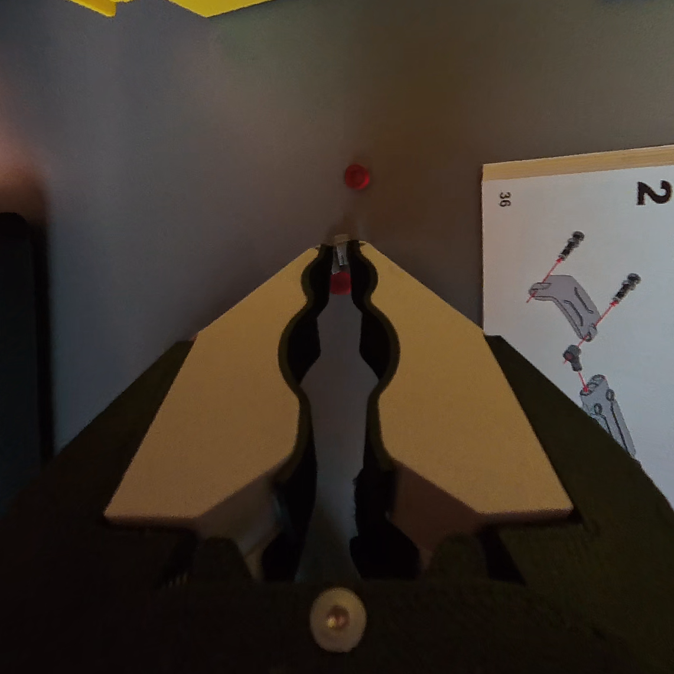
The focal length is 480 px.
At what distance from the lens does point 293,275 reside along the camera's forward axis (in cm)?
11.5

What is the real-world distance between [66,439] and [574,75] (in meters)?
0.261

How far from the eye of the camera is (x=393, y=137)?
144mm

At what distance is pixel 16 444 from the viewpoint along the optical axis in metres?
0.234

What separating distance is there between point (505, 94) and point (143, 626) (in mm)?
142

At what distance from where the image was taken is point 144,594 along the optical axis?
0.060m

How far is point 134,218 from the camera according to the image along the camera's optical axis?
0.202m

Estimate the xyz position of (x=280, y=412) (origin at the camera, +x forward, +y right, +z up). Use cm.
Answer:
(8.2, -0.9, -1.2)

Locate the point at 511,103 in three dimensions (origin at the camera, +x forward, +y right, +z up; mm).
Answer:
(127, 50, 67)

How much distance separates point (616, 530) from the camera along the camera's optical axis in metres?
0.065

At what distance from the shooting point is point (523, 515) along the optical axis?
6.7 centimetres

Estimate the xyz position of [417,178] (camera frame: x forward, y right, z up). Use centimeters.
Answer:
(14.3, 2.5, 5.1)

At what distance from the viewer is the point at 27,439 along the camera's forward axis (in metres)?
0.236

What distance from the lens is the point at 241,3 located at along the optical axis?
15.6 cm
